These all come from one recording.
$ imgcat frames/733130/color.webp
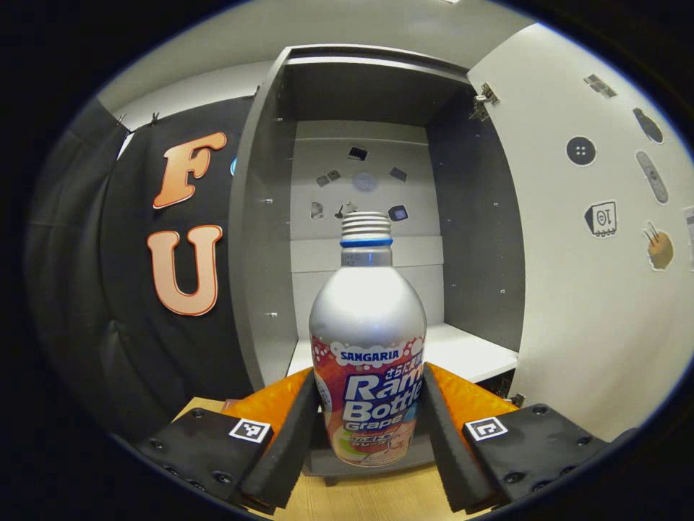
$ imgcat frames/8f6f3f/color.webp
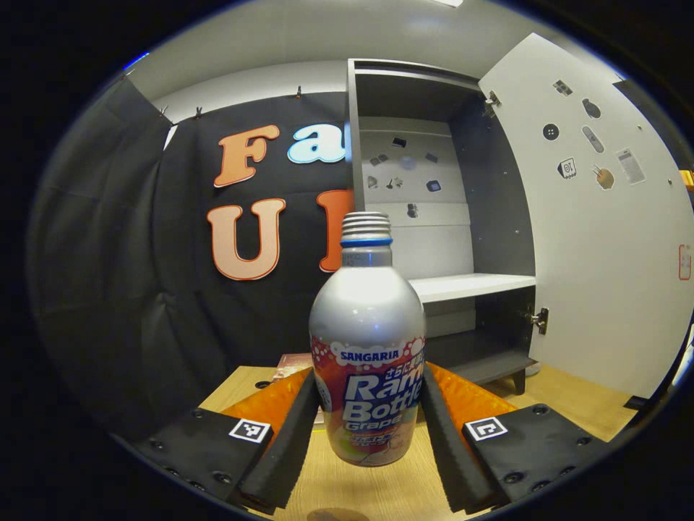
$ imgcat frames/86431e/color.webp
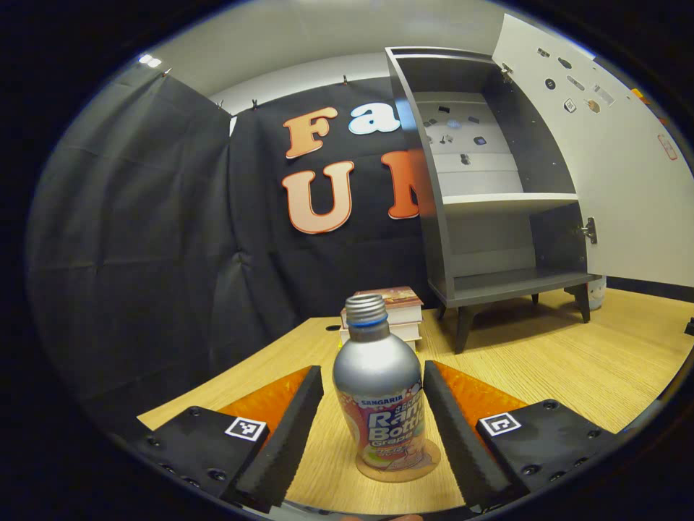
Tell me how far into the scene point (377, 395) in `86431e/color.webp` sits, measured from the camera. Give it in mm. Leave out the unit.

101

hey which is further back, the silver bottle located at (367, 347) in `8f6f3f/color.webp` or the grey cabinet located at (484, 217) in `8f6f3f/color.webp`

grey cabinet

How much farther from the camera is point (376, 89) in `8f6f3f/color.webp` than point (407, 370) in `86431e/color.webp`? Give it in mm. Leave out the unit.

343

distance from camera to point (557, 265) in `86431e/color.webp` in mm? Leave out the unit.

445

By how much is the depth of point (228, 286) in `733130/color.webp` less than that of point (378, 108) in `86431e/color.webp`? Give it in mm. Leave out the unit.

219

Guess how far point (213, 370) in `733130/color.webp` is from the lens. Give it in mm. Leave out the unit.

602

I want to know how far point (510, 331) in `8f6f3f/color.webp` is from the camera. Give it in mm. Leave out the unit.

438

